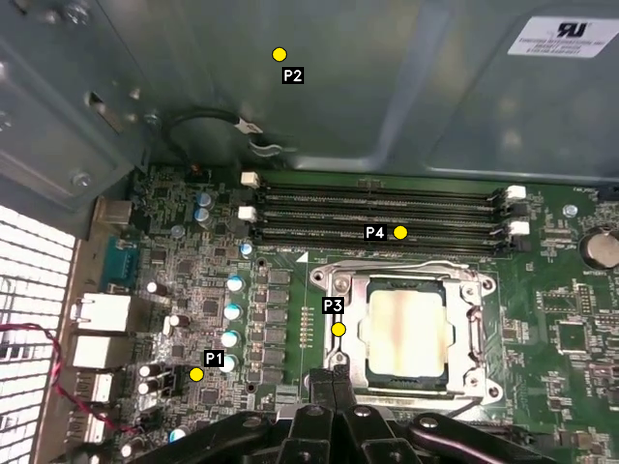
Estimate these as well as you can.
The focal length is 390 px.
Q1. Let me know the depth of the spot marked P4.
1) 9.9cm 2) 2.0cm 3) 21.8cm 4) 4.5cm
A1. 3) 21.8cm

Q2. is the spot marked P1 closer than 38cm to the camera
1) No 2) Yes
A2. 2) Yes

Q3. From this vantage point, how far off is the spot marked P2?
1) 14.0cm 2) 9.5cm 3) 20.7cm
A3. 1) 14.0cm

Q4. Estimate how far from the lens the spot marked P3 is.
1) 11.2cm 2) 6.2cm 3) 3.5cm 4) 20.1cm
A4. 4) 20.1cm

